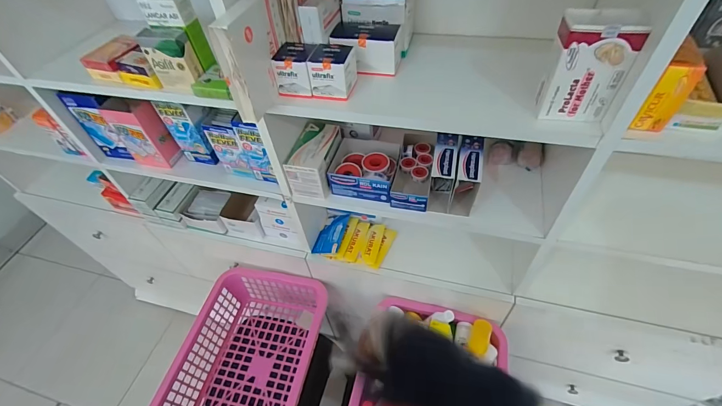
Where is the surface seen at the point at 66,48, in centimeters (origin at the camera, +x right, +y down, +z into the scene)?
(-60.4, -31.7, 70.8)

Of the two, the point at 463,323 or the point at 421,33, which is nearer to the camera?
the point at 421,33

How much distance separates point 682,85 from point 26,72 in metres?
1.02

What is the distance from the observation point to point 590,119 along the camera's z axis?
1.446 feet

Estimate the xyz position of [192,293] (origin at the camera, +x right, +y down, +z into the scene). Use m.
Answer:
(-0.751, 0.405, 1.542)

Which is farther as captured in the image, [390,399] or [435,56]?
[435,56]

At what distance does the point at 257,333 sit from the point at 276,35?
0.78m

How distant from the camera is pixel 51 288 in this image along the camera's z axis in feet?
5.25

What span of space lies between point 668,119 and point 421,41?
38.3 cm

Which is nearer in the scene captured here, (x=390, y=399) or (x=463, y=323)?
(x=390, y=399)

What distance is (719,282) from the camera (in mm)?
745

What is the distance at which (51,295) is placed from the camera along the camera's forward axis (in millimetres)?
1602

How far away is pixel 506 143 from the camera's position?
0.69m

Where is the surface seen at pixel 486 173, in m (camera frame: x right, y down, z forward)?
(0.253, -0.059, 0.694)

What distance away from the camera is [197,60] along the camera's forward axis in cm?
55.2

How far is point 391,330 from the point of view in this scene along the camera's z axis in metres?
0.38

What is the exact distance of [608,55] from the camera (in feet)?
1.24

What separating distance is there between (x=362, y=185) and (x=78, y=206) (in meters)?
1.14

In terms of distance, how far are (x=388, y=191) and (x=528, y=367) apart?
810mm

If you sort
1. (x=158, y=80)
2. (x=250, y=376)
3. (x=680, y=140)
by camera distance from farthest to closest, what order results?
(x=250, y=376)
(x=158, y=80)
(x=680, y=140)

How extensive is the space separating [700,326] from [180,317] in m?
1.75

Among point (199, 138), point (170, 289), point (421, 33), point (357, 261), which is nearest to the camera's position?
point (421, 33)

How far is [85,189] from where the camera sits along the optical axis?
3.863 ft
